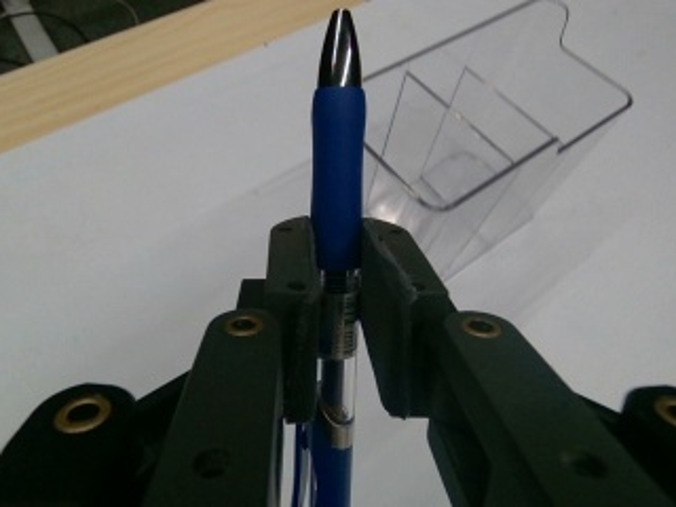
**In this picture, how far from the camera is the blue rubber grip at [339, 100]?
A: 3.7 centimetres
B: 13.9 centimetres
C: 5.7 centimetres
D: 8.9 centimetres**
D: 8.9 centimetres

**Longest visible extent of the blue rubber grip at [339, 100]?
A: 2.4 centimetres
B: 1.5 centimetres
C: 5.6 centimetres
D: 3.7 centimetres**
D: 3.7 centimetres

